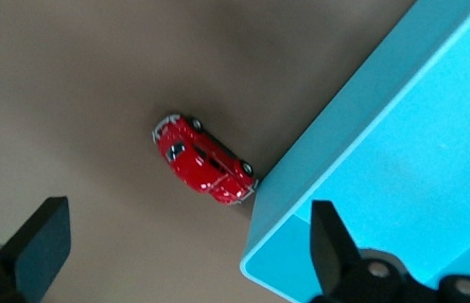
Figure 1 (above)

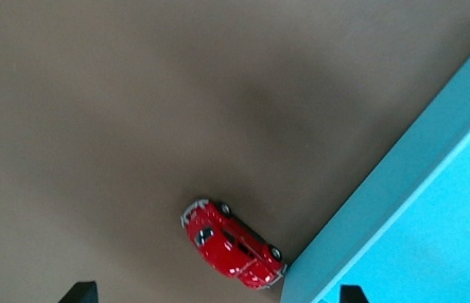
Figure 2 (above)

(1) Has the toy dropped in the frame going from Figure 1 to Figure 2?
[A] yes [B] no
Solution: [A] yes
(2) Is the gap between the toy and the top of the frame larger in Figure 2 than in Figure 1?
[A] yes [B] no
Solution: [A] yes
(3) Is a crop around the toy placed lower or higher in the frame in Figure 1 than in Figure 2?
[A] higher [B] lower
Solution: [A] higher
